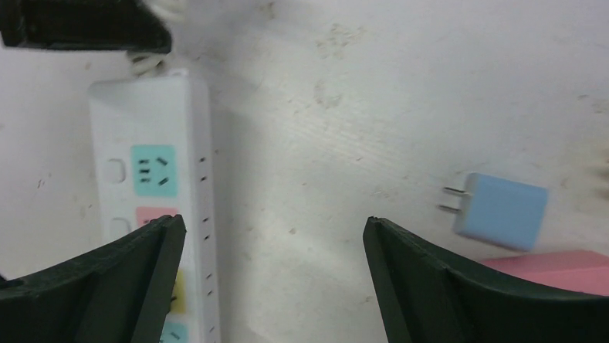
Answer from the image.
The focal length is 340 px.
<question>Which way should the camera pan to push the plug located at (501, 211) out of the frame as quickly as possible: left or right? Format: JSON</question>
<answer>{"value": "left"}</answer>
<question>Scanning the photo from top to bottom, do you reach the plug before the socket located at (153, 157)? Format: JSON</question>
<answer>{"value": "no"}</answer>
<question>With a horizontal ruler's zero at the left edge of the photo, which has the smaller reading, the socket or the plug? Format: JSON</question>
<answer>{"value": "the socket"}</answer>
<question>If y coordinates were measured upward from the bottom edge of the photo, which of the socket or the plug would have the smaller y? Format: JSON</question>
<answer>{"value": "the plug"}</answer>
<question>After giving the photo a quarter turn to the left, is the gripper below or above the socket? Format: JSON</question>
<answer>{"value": "above"}</answer>
